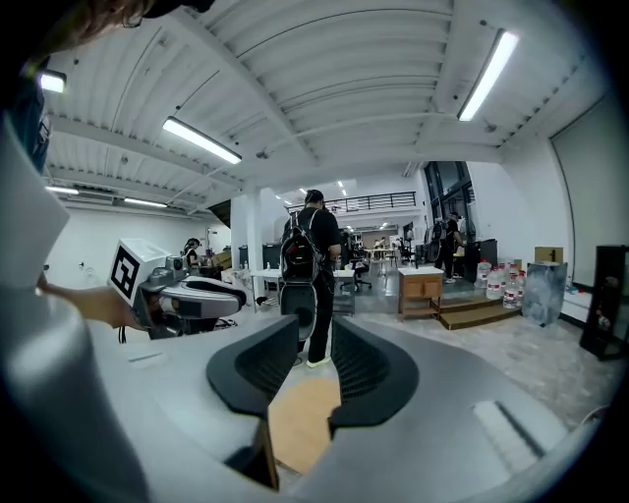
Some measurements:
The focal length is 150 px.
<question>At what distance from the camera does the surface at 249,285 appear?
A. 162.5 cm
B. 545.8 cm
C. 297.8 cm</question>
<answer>C.</answer>
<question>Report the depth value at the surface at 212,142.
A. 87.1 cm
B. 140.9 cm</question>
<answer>B.</answer>
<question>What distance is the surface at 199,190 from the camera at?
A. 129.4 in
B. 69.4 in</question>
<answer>A.</answer>
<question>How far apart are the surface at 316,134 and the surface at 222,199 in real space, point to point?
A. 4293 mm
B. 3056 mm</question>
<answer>B.</answer>
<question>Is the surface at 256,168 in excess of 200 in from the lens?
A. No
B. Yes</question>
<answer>A.</answer>
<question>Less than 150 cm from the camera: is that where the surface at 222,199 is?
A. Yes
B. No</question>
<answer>B.</answer>
